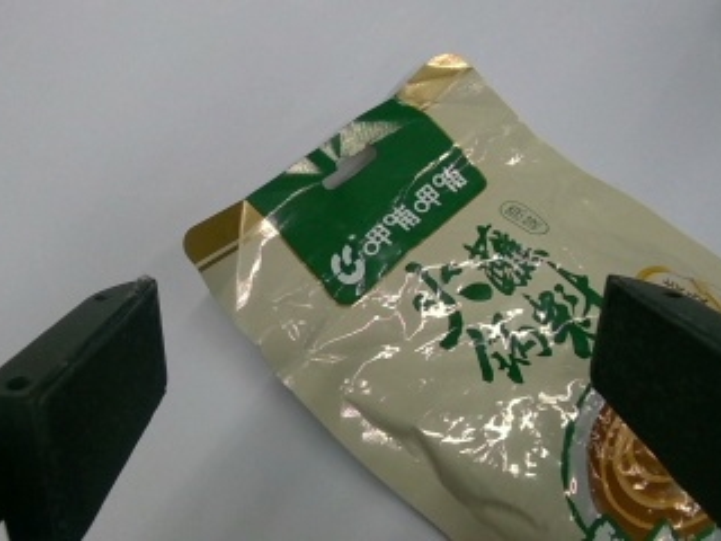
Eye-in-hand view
foreground pick, the spot at <577, 210> vs the glossy pouch at pixel <478, 373> - The glossy pouch at pixel <478, 373>
the spot at <442, 43> z-depth - 206 mm
sensor-to-spot at <490, 305> distance - 153 mm
the spot at <564, 55> or the spot at <43, 393> farther away - The spot at <564, 55>
the spot at <55, 75> z-depth - 203 mm
range to the spot at <375, 294> - 155 mm
dist the glossy pouch at pixel <478, 373> to the spot at <564, 55> - 140 mm
